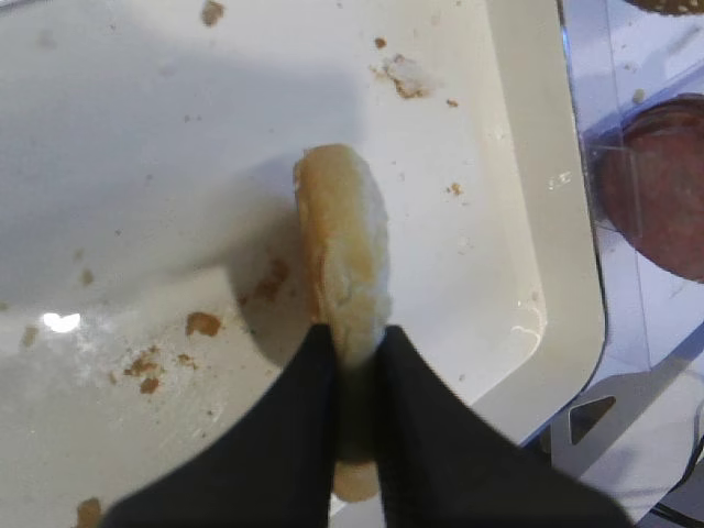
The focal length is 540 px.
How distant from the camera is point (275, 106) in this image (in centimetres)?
16.3

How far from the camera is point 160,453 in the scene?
0.551 ft

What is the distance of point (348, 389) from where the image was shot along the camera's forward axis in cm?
10.7

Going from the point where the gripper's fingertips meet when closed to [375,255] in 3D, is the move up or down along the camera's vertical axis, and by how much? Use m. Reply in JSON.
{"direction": "up", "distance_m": 0.025}

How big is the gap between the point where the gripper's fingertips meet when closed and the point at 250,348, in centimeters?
6.5

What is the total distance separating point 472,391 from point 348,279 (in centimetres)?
15.2

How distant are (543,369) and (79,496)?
0.186 meters

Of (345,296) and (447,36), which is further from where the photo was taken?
(447,36)

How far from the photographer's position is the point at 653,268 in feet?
0.946

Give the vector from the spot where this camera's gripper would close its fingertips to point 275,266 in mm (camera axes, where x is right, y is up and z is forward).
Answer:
(-26, 19, 53)

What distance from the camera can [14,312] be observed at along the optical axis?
13.9 cm

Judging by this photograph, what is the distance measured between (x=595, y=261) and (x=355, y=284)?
151 millimetres

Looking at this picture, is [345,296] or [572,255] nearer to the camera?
[345,296]

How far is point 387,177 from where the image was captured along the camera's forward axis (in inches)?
7.40

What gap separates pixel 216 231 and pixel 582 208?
0.138m

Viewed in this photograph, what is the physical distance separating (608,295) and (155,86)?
19.4cm

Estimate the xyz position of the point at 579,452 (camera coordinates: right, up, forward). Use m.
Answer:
(0.192, -0.181, 0.461)

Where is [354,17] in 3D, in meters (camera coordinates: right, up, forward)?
(0.000, 0.070, 0.170)

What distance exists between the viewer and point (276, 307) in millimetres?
177

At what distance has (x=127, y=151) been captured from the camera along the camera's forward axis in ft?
0.475

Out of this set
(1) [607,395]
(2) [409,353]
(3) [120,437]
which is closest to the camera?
(2) [409,353]

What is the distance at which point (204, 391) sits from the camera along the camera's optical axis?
17.1 centimetres

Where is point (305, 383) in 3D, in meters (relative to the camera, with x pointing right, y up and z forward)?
(-0.008, -0.024, 0.090)

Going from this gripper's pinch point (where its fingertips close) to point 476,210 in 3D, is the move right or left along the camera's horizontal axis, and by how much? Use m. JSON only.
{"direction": "right", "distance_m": 0.048}

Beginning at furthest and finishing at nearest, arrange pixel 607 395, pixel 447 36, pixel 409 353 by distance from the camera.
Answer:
pixel 607 395
pixel 447 36
pixel 409 353

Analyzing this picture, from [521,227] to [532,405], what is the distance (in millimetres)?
76

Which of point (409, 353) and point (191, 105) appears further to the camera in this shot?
point (191, 105)
